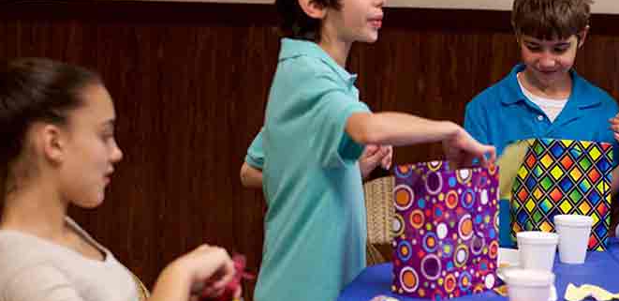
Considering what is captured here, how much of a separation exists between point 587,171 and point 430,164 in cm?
59

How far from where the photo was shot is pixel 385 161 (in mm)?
2320

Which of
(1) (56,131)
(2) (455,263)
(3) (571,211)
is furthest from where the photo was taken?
(3) (571,211)

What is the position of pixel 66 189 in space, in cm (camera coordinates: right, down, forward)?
(-37, 6, 155)

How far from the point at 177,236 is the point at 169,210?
0.37 feet

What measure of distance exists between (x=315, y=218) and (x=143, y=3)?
7.28ft

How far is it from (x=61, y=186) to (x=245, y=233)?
2650mm

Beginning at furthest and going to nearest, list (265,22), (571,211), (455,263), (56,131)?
(265,22) > (571,211) > (455,263) > (56,131)

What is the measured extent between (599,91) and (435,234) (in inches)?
42.8

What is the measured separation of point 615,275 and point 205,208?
2398 mm

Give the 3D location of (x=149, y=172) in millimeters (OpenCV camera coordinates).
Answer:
(-653, 89, 4171)

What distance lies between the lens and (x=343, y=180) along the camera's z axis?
212 centimetres

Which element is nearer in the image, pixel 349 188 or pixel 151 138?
pixel 349 188

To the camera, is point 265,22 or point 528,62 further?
point 265,22

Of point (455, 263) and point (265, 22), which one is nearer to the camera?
point (455, 263)

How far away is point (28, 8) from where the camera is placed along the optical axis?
4.10 meters

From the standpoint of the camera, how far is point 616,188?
8.67 ft

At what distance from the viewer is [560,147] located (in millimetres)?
2260

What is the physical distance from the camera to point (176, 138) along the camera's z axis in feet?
13.6

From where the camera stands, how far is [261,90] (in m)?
4.10

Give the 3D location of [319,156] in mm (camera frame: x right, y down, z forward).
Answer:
(21, 11, 2001)

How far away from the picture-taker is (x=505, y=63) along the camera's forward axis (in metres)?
4.02

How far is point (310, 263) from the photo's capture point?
81.7 inches
